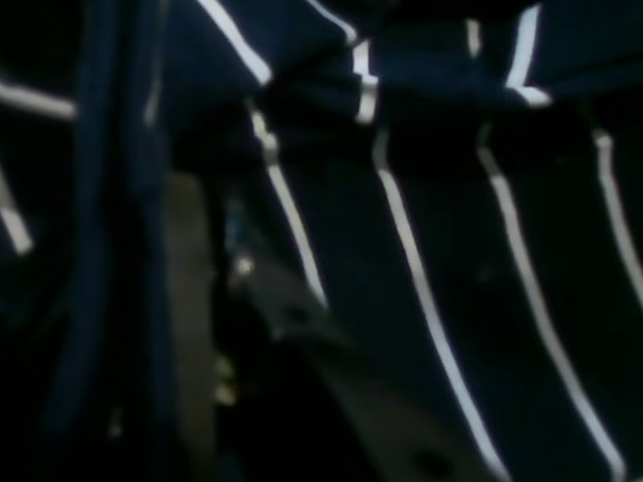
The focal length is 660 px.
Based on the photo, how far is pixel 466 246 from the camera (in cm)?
18.0

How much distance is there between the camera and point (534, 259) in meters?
0.188

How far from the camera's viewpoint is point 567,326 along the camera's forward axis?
190 millimetres

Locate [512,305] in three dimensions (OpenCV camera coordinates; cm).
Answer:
(4.6, 1.7, 18.5)

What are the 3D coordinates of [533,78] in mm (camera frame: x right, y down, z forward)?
(49, -40, 179)

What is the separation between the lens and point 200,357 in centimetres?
9.2

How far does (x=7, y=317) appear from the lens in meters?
0.079

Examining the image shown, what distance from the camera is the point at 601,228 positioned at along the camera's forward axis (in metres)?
0.196

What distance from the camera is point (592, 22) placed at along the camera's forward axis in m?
0.187

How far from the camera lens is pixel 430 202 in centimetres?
17.5

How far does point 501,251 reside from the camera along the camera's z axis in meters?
0.185

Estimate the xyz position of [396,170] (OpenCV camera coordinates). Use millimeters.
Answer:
(17, -17, 169)
